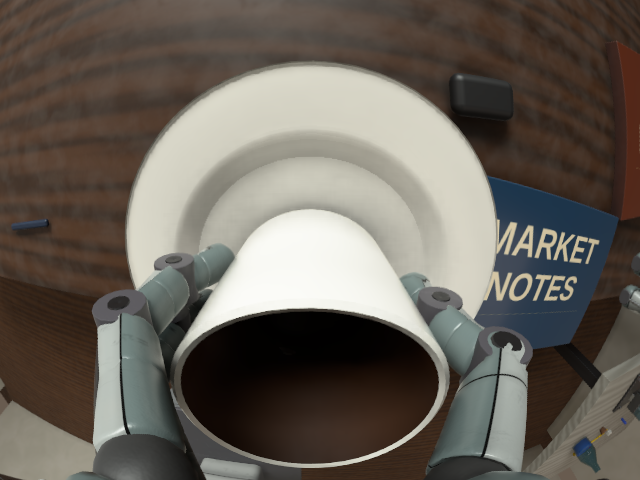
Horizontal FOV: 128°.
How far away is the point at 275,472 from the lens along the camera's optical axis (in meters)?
0.503

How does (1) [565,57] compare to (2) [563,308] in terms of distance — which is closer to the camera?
(1) [565,57]

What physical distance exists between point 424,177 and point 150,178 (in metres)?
0.145

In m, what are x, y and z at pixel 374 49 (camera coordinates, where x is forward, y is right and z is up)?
(0.280, 0.064, 0.223)

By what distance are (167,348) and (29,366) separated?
10.403 feet

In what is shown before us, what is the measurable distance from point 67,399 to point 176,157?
3.022m

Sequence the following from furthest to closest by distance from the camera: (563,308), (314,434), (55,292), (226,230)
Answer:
(55,292) > (563,308) > (226,230) > (314,434)

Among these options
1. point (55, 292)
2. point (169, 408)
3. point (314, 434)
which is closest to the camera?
point (169, 408)

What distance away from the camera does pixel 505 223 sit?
0.326 metres

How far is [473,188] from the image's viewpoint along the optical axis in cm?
14.0

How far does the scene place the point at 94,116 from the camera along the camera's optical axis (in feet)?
0.942

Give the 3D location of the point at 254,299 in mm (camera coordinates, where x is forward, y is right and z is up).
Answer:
(65, -15, -14)

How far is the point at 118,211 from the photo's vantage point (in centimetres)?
33.4

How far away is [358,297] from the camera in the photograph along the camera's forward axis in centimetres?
6.6

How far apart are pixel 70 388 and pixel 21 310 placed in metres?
0.769

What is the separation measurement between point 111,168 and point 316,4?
33.9 cm

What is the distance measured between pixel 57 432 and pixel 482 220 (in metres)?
4.190

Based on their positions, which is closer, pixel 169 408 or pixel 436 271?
pixel 169 408

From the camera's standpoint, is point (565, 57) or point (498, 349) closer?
point (498, 349)

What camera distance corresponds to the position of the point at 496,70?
28.4 cm

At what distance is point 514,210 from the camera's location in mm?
321

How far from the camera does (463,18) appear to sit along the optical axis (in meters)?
0.261

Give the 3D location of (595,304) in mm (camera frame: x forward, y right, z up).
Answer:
(1364, 2004, -469)
